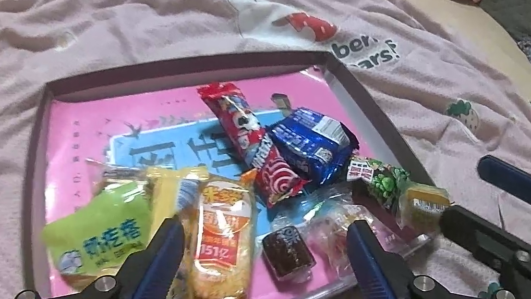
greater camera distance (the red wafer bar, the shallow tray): The shallow tray.
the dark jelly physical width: 29 mm.
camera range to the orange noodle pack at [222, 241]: 166 mm.
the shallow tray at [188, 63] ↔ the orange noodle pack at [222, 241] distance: 176 mm.
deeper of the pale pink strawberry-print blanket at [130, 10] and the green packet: The pale pink strawberry-print blanket.
